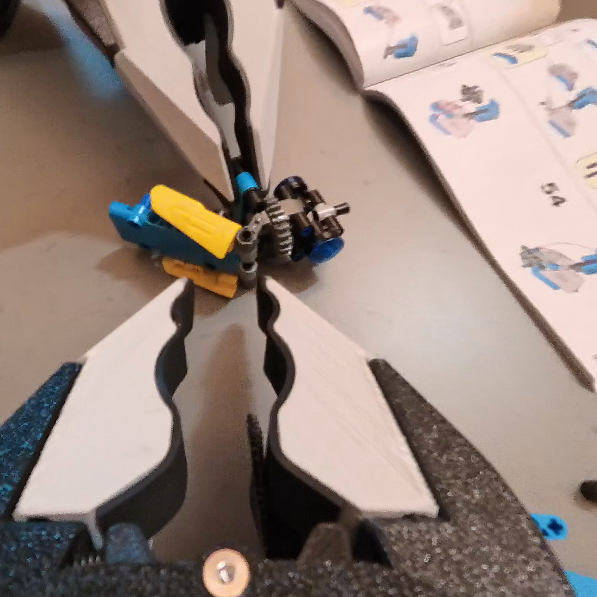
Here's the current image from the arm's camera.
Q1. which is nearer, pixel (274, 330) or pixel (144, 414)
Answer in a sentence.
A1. Comparing pixel (274, 330) and pixel (144, 414), the smaller distance from the camera belongs to pixel (144, 414).

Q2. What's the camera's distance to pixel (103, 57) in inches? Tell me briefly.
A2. The distance from the camera to pixel (103, 57) is 9.2 inches.

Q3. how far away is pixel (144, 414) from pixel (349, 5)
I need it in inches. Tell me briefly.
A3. The straight-line distance between pixel (349, 5) and pixel (144, 414) is 10.0 inches.

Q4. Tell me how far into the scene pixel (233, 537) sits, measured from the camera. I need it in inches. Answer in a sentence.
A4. As far as I can tell, pixel (233, 537) is 5.3 inches from the camera.

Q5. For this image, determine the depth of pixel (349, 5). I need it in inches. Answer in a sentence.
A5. From where the picture was taken, pixel (349, 5) is about 9.4 inches away.

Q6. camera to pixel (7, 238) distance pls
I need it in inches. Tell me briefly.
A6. From the lens, pixel (7, 238) is about 6.9 inches away.

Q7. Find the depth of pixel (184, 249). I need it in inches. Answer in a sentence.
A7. In this image, the depth of pixel (184, 249) is roughly 6.3 inches.

